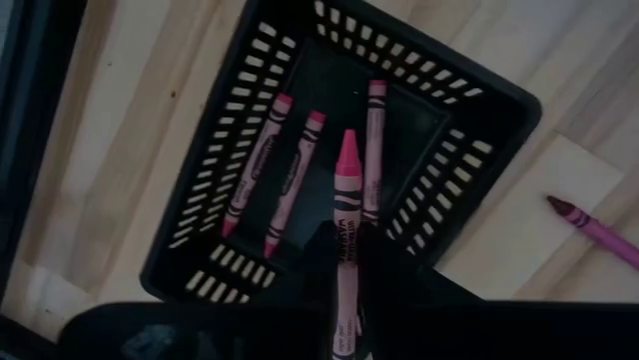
Which one's nearer, the pink crayon at (345, 235) or pixel (48, 98)?
The pink crayon at (345, 235).
Is pixel (577, 231) or is pixel (447, 165) the farther one from the camera?
Pixel (577, 231).
depth from camera for pixel (484, 33)
Give it in centimetres.
Approx. 16 cm.
quick q: pixel (459, 113) under 28 cm from the cam? (yes/no)
Yes.
Estimate how far from the lens pixel (599, 125) is. Give it in centimetres.
Approx. 16 cm.
